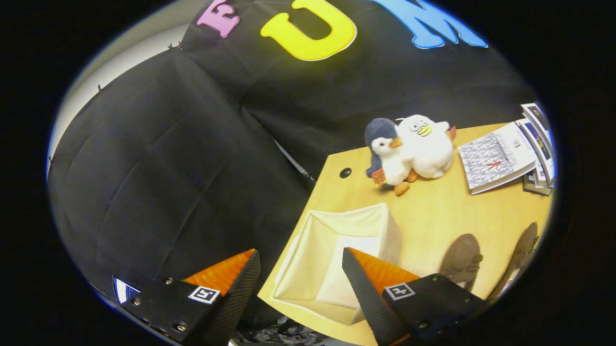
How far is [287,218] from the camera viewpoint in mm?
1019

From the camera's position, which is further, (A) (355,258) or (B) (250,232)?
(B) (250,232)

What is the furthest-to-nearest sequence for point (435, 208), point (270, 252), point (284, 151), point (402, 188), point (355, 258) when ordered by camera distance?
1. point (284, 151)
2. point (270, 252)
3. point (402, 188)
4. point (435, 208)
5. point (355, 258)

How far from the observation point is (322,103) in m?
0.641

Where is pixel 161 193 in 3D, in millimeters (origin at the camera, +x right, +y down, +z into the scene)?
(-658, 94, 571)

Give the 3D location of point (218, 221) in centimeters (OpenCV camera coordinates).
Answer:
(-44.5, 27.2, 75.7)

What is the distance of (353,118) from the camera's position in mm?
642

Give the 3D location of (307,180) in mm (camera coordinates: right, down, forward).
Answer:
(-3, 56, 1153)

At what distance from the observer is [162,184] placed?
0.581m

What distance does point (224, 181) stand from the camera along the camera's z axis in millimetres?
807

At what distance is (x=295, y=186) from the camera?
3.522 feet

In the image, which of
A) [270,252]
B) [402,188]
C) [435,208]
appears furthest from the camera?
[270,252]

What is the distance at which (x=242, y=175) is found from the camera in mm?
874

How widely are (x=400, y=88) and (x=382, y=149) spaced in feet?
0.861

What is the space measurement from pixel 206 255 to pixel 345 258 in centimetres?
84.8

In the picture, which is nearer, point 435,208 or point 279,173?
point 435,208

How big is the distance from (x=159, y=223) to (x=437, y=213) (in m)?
1.015

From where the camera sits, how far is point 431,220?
1.081 ft

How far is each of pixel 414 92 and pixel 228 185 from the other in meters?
0.913

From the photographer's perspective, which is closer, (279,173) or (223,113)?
(223,113)

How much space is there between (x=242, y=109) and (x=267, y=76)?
0.320 m

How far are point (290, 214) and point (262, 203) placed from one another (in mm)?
203

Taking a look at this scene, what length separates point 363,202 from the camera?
51.9 centimetres
